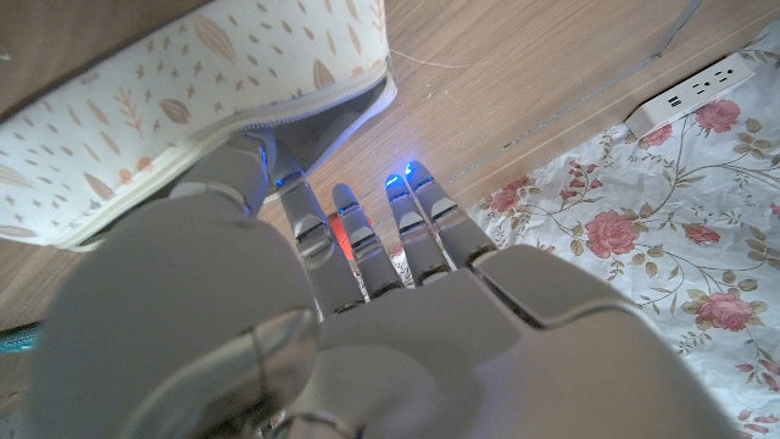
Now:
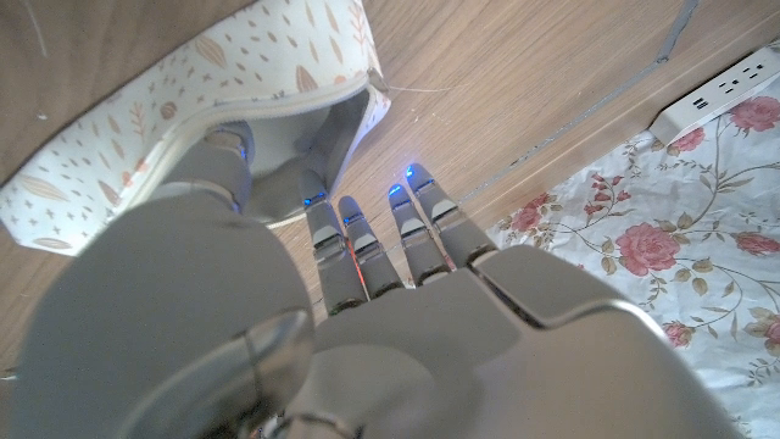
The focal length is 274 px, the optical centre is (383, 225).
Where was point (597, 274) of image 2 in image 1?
[568, 258]
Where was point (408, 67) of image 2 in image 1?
[434, 38]
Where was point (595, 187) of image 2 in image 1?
[571, 173]
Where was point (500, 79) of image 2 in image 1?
[515, 61]
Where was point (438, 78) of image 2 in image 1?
[459, 53]
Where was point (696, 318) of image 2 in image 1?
[644, 297]
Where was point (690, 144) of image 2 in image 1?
[659, 139]
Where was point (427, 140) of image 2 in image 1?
[434, 118]
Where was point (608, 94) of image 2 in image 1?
[603, 85]
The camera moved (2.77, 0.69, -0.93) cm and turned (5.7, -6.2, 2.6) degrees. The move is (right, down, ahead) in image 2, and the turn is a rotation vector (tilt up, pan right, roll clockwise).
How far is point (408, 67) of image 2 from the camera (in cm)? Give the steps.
Match in image 1: (434, 38)
Lens distortion: small, but non-square pixels can throw off triangulation
Estimated depth ~ 18.0 cm
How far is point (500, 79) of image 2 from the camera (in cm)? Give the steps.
Match in image 1: (515, 61)
Lens distortion: small, but non-square pixels can throw off triangulation
Estimated depth ~ 22.9 cm
